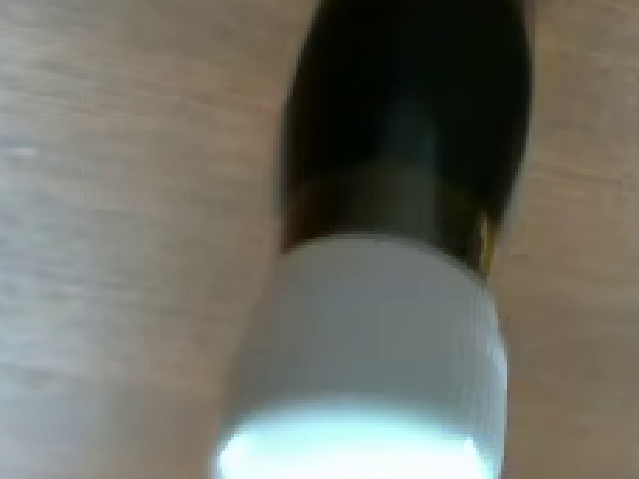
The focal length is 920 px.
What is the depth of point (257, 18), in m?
0.191
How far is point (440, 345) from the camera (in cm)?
9.1
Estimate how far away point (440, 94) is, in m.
0.115
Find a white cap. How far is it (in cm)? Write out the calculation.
Location: (358, 460)
Edge pixels: (235, 369), (503, 422)
Apparent size = √((503 − 235)² + (422 − 369)²) = 273 px
Actual size ≈ 2.7 cm
Distance = focal length × actual size ÷ apparent size = 920 × 2.7 ÷ 273 = 9.1 cm
